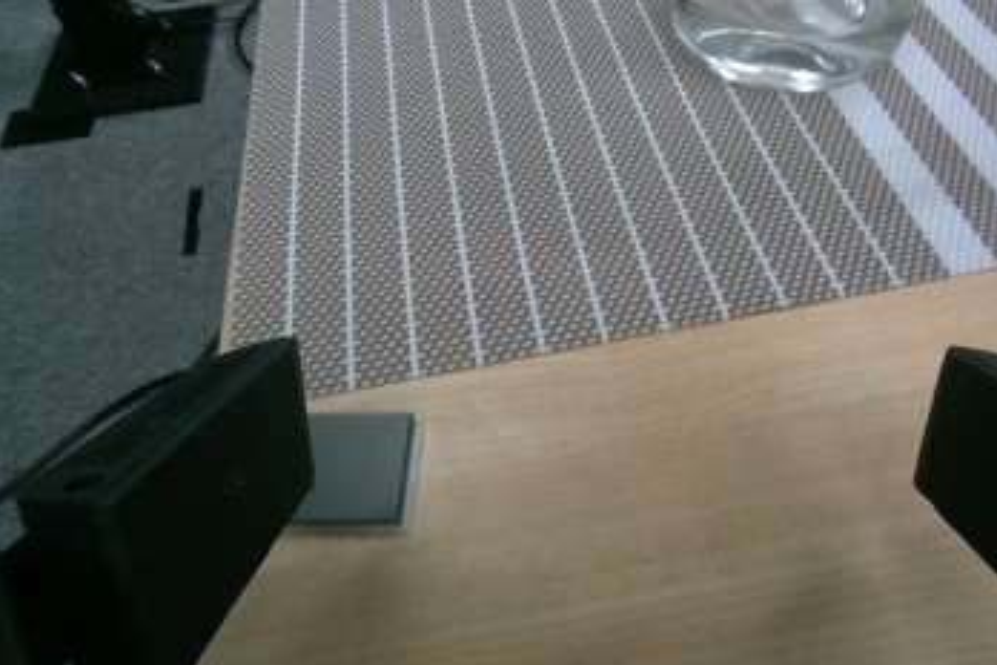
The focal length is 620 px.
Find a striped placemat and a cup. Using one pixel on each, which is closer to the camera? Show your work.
Striped placemat: at (528, 193), depth ≈ 15.0 cm
Cup: at (806, 47), depth ≈ 17.7 cm
Compare the depths: 15.0 < 17.7
Closer: striped placemat
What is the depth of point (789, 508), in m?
0.11
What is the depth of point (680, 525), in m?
0.11
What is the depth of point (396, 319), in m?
0.13
